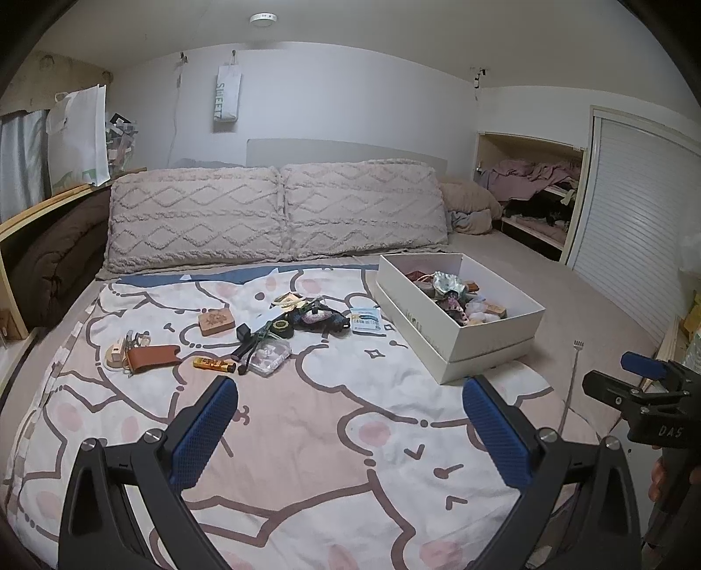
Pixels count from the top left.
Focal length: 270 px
**How far away does the spot at pixel (x=397, y=397) sit from the point where this was shot? Measure in inches.**
Somewhere near 15.3 inches.

**Tell me the distance between the spot at pixel (x=457, y=472) and the spot at pixel (x=397, y=397). Measure in inches.**
My estimate is 6.0 inches.

**Distance, the spot at pixel (x=168, y=439) to the spot at pixel (x=133, y=267)? Measure in inches.**
~33.7 inches

